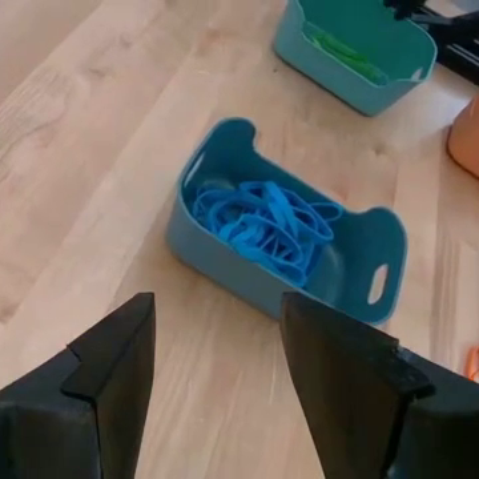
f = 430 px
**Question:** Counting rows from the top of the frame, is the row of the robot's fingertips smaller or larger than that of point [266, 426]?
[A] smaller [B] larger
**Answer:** [A] smaller

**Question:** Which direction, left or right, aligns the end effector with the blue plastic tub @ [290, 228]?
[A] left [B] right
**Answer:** [B] right

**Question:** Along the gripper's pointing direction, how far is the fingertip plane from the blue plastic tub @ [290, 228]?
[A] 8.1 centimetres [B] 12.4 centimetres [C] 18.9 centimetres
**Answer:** [C] 18.9 centimetres

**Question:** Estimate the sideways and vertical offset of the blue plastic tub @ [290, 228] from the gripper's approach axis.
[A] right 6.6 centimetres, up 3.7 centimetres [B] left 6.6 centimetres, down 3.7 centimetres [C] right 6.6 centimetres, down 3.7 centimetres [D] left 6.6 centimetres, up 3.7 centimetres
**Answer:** [C] right 6.6 centimetres, down 3.7 centimetres

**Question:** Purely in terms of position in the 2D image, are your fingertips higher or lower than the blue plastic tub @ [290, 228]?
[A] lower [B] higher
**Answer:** [A] lower

